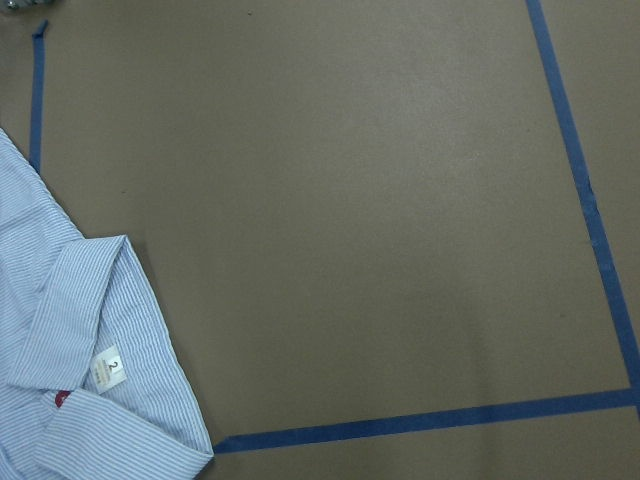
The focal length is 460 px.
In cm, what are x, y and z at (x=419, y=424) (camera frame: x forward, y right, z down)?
(28.3, 6.0, 11.4)

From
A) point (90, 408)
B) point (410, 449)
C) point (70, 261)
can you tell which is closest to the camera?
point (410, 449)

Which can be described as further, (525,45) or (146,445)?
(525,45)

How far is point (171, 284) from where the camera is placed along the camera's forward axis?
0.326m

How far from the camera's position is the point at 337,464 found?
0.929 feet

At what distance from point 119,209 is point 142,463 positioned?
0.176 meters

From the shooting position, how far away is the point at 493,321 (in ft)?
0.957

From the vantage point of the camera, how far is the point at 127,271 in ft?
1.075

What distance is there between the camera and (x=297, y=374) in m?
0.299

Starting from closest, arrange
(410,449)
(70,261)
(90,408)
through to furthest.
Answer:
(410,449)
(90,408)
(70,261)

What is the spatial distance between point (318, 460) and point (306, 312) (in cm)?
9.1

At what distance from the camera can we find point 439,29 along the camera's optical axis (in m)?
0.347

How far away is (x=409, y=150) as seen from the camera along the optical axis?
1.071 ft

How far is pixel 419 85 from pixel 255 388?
241 mm

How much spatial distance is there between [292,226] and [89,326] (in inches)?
6.17

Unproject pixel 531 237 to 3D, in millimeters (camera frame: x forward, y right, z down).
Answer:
(301, 137, -1)

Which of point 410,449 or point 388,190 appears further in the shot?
point 388,190

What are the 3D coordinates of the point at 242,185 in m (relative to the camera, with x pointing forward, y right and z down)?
(0.337, -0.057, -0.039)

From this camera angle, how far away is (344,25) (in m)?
0.358

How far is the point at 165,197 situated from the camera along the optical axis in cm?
34.2

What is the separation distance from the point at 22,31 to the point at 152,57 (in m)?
0.129

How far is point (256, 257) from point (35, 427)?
188 millimetres

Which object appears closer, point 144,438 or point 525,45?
point 144,438
